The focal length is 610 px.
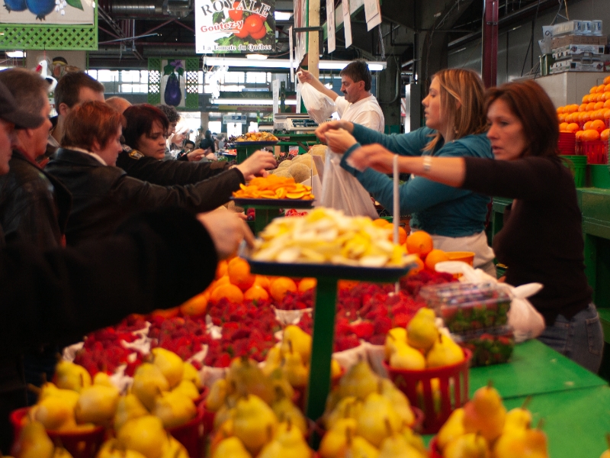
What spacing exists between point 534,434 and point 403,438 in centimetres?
22

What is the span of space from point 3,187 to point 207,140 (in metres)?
12.5

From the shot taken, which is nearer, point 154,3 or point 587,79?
point 587,79

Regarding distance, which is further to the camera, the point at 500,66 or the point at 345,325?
the point at 500,66

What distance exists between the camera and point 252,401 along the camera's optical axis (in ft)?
3.39

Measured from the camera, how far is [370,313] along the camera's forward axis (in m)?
1.79

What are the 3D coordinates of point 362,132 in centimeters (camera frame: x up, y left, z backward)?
(54, -32, -340)

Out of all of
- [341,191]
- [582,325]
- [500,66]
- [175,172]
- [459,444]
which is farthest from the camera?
[500,66]

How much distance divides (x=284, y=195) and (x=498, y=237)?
96cm

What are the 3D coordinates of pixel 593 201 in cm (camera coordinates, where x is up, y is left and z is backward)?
(19, -197, -412)

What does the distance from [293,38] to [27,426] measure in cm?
1045

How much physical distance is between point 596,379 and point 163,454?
1321mm

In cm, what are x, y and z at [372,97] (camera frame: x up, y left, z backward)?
(129, -66, -593)

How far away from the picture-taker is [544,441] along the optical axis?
1.00 meters

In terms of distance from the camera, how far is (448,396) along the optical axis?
1.39 metres

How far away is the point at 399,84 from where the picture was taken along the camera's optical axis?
14.6m

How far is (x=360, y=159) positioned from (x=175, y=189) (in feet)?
4.36

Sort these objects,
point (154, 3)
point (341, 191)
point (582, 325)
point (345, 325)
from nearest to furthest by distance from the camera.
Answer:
1. point (345, 325)
2. point (582, 325)
3. point (341, 191)
4. point (154, 3)

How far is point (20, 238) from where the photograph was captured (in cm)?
202

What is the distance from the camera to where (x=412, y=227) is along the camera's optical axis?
324 cm

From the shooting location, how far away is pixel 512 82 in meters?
2.36

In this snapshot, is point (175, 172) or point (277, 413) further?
point (175, 172)

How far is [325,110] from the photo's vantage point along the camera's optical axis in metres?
7.17
